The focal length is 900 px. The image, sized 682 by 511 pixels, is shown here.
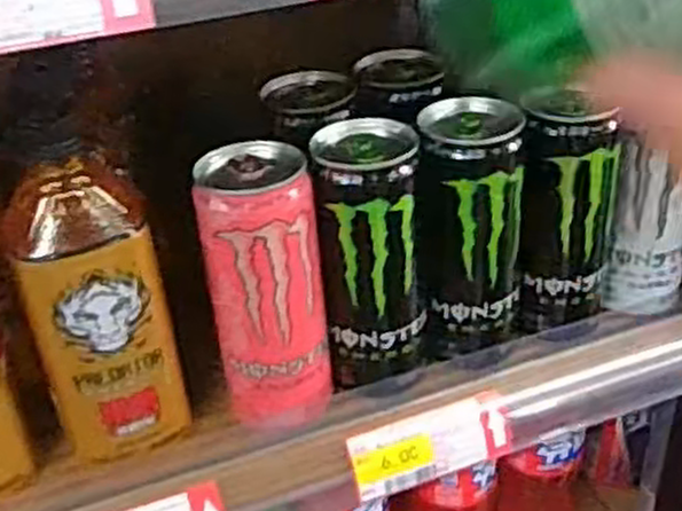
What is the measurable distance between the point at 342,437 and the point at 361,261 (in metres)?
0.100

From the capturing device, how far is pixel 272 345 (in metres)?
0.450

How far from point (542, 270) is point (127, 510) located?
0.831 ft

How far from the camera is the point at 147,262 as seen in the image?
42.3 centimetres

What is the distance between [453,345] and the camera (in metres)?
0.503

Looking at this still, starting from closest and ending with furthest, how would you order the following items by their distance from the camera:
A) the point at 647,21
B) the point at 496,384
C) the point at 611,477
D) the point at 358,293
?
the point at 647,21 < the point at 358,293 < the point at 496,384 < the point at 611,477

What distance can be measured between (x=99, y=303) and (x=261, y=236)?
79 mm

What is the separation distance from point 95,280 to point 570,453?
37.7 cm

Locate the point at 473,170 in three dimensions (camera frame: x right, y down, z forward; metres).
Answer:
(0.066, -0.042, 0.448)

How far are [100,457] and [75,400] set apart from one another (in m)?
0.038

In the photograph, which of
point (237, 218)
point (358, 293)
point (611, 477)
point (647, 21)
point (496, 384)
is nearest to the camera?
point (647, 21)

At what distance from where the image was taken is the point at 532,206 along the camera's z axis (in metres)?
0.477

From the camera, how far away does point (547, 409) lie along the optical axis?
0.516 m

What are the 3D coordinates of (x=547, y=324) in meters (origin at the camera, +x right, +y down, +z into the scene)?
(0.119, 0.040, 0.522)

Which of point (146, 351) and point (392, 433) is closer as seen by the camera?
point (146, 351)

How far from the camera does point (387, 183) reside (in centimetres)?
43.1

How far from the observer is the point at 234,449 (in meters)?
0.475

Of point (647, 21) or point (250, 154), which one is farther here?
point (250, 154)

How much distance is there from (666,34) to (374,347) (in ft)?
0.986

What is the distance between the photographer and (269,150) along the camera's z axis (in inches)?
17.49

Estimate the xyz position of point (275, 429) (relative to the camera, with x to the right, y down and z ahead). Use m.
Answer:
(-0.034, 0.091, 0.477)

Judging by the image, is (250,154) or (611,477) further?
(611,477)

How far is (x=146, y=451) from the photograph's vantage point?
459mm
